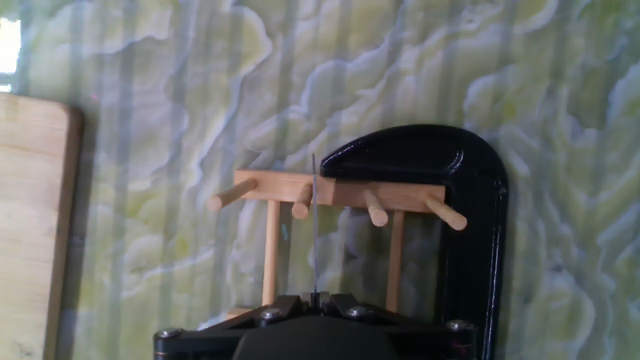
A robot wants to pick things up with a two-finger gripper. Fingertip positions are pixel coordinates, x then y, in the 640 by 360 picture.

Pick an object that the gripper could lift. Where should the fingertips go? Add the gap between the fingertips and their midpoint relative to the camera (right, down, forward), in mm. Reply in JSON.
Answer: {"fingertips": [[451, 188], [451, 234]], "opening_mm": 29, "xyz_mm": [79, 22, 277]}

